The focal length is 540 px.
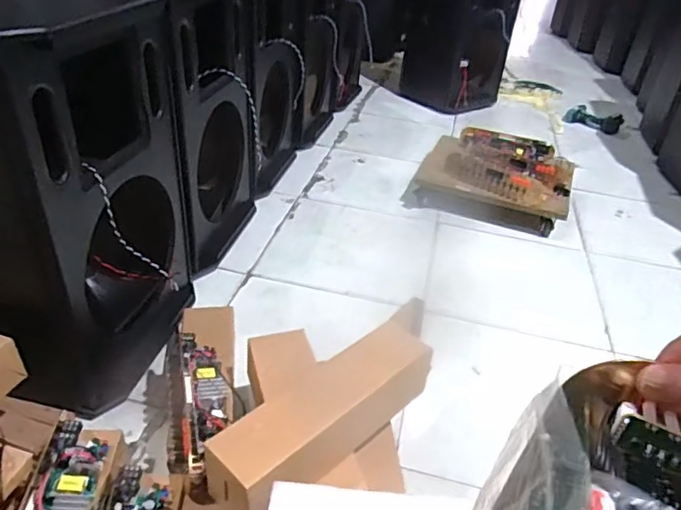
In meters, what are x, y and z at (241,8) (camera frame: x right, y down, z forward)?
(-0.212, -0.527, 1.163)

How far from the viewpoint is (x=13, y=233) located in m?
0.71

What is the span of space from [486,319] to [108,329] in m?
0.72

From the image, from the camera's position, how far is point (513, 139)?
1660 mm

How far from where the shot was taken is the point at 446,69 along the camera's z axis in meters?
2.10

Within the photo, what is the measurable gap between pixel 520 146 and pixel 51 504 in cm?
145.0

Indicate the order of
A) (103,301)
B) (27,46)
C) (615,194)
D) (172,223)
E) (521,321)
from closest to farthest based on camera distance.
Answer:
(27,46), (103,301), (172,223), (521,321), (615,194)

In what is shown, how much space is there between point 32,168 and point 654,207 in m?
1.61

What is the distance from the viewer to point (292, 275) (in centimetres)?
122.1

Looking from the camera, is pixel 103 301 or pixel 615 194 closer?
pixel 103 301

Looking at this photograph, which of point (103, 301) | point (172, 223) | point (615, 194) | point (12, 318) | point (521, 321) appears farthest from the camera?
point (615, 194)

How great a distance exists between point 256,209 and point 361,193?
1.076 ft

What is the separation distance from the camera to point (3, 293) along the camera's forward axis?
76.2 cm

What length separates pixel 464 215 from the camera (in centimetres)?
148.7

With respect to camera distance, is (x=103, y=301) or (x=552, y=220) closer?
(x=103, y=301)

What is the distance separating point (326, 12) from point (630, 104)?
1.49m

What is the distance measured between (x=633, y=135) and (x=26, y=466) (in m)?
2.17

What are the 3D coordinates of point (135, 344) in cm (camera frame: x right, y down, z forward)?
(-35.5, 15.5, 94.5)

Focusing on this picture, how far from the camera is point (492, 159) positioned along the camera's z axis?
151.2 cm

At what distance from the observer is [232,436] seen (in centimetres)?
58.8

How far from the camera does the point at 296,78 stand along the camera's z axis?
1.59m

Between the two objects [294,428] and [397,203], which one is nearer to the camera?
[294,428]

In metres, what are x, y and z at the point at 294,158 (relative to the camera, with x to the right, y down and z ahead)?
(-0.142, -0.299, 1.691)
